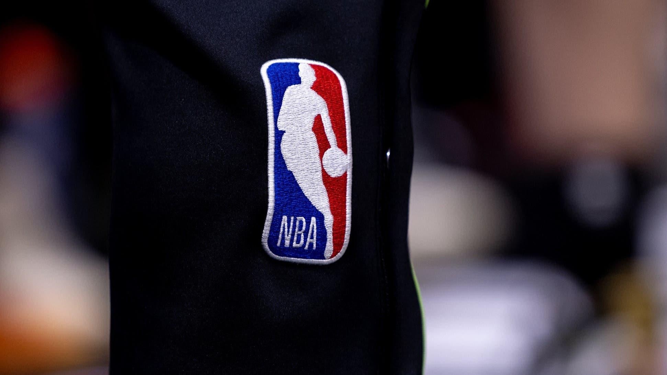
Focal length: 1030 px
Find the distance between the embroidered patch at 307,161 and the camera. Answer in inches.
11.9
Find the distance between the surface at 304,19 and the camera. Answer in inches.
12.3
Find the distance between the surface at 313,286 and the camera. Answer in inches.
12.1
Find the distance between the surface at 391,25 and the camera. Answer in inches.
13.1
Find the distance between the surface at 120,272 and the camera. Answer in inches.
12.1
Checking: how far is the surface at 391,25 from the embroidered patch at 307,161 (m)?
0.060
